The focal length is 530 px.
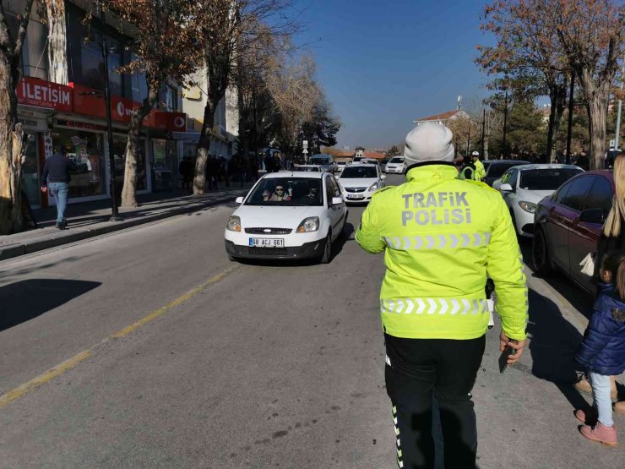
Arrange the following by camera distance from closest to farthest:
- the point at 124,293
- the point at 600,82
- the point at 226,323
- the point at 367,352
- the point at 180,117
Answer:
the point at 367,352 → the point at 226,323 → the point at 124,293 → the point at 600,82 → the point at 180,117

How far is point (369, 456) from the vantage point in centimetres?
304

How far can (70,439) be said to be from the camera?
3248 millimetres

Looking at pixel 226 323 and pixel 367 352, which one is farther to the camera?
pixel 226 323

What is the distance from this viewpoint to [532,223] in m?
9.60

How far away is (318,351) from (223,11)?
1575 centimetres

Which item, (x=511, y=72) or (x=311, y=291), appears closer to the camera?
(x=311, y=291)

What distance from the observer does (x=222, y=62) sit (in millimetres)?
20938

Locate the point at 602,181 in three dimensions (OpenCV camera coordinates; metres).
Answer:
(3.29, -0.60, 5.96)

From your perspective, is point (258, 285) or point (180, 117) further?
point (180, 117)

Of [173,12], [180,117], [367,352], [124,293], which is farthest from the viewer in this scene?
[180,117]

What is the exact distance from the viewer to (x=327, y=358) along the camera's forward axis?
4.51 metres

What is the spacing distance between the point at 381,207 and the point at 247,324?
344cm

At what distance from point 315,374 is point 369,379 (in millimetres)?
428

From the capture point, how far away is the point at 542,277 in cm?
755

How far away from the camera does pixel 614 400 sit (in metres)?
3.73

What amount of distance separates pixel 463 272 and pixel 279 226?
593cm

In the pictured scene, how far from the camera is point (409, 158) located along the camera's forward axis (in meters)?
2.34

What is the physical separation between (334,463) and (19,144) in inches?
418

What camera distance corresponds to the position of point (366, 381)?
4031 millimetres

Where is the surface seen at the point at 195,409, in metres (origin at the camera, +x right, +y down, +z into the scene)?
(-0.80, 1.20, 3.61)

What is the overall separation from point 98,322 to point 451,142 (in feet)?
15.0

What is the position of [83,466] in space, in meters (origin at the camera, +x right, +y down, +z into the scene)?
(-1.29, 1.31, 2.95)
